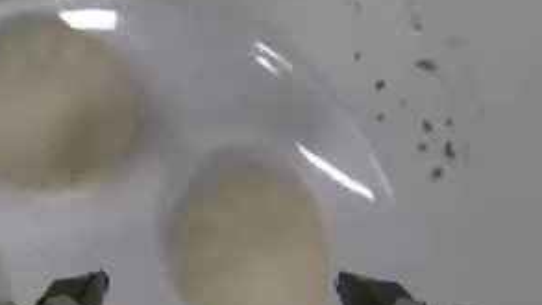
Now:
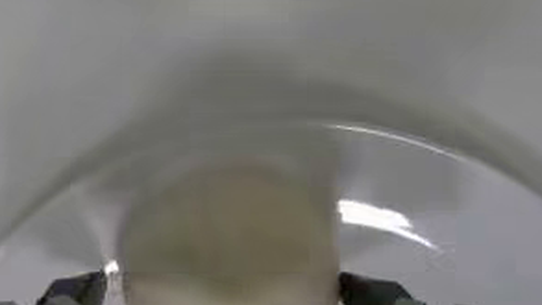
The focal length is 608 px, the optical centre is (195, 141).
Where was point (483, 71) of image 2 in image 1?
out of view
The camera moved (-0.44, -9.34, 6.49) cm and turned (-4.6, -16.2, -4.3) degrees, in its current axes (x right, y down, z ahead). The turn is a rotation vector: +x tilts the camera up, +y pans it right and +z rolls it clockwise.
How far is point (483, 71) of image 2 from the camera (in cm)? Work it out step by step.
Match in image 1: out of view, so can't triangulate
Depth: about 26.3 cm
